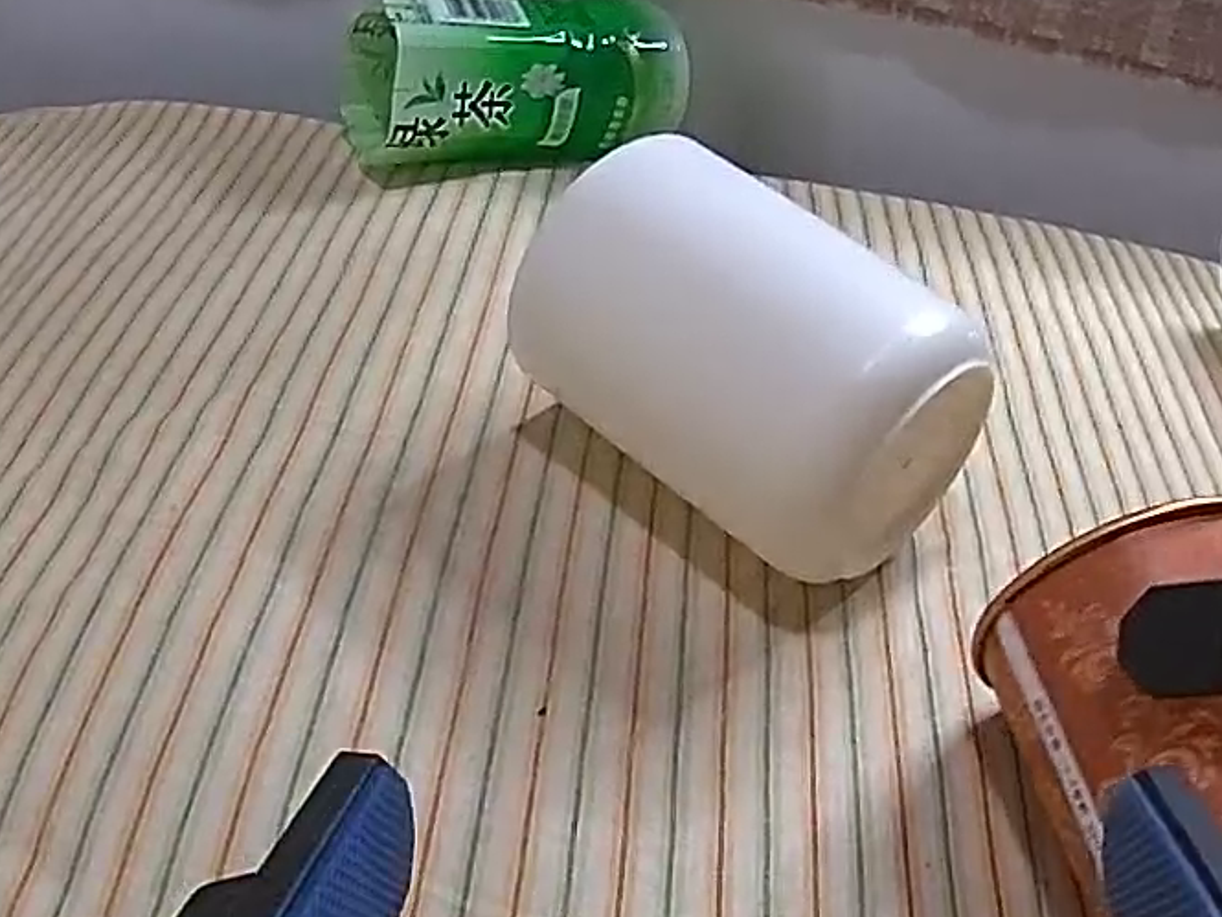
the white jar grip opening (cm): 7
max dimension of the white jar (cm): 11
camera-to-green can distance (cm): 35
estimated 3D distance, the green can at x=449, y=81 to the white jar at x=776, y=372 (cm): 20
